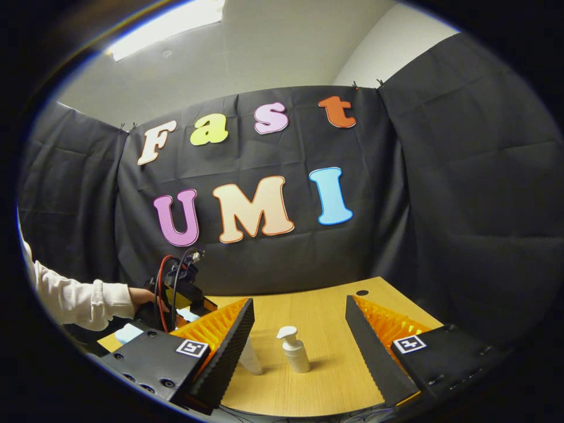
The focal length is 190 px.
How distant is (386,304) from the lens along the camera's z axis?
1.805ft

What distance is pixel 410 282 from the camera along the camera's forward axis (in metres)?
0.823

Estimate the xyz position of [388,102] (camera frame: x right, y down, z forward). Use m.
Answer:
(0.646, -0.806, 0.857)

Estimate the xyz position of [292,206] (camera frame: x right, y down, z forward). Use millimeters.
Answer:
(49, -27, 889)

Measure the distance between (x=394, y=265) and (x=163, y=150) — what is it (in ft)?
5.129

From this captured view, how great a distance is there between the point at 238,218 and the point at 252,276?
13.10 inches

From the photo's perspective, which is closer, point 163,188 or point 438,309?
point 438,309

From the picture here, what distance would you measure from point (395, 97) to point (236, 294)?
5.231 ft

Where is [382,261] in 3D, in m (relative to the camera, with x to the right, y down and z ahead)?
(0.523, 0.295, 0.852)

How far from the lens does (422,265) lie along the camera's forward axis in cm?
76.0

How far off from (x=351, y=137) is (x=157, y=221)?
47.58 inches

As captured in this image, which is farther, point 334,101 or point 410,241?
point 334,101

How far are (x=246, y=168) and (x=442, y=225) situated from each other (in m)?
1.010

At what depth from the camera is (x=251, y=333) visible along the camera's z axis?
21.39 inches

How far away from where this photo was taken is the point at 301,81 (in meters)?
2.082

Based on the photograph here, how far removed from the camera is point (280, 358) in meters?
0.384

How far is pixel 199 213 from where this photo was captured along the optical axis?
2.936ft

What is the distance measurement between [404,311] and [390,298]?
0.124 metres

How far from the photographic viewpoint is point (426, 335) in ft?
0.172

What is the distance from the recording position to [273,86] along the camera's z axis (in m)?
2.151
